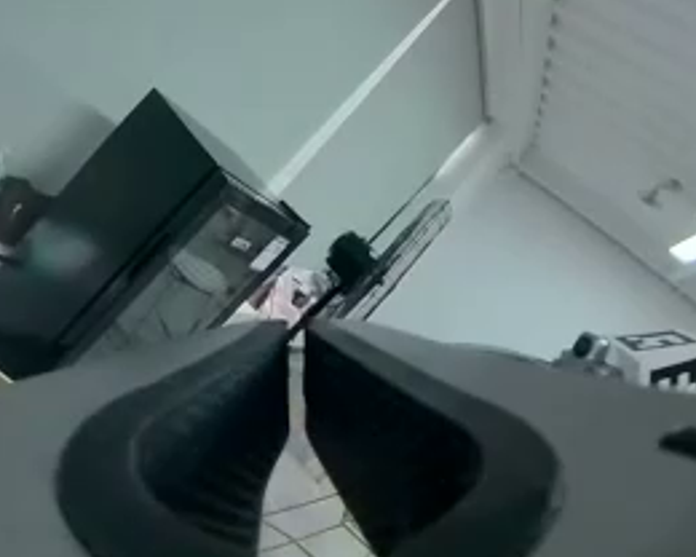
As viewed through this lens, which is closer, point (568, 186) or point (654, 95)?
point (654, 95)

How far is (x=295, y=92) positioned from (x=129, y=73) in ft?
2.403

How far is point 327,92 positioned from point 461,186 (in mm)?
2126

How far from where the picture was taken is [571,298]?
12.695 feet

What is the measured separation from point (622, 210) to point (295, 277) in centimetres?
294.5

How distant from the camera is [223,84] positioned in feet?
4.099

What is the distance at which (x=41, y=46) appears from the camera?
0.735 m

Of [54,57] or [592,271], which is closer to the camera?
[54,57]

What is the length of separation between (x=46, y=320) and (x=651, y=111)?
10.331 ft

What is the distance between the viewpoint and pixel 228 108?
134.9cm

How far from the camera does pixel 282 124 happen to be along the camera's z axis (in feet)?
5.303

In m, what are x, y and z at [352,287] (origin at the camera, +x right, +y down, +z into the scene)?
(0.014, 0.034, 1.492)

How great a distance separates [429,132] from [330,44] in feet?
4.604

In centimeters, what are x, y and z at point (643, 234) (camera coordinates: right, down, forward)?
(269.2, -21.0, 341.9)

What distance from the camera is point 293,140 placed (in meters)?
1.757

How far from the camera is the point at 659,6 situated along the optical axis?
4.873ft

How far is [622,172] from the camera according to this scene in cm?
295.4

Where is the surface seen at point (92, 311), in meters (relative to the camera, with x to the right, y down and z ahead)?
(-0.515, 0.101, 0.770)

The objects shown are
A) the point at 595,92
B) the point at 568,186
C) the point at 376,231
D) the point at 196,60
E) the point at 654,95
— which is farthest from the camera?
the point at 568,186

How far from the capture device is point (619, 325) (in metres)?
3.738

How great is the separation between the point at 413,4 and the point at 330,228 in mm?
1485

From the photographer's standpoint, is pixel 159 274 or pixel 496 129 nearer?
pixel 159 274

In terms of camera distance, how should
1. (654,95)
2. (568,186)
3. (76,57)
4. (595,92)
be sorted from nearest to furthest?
(76,57) < (654,95) < (595,92) < (568,186)
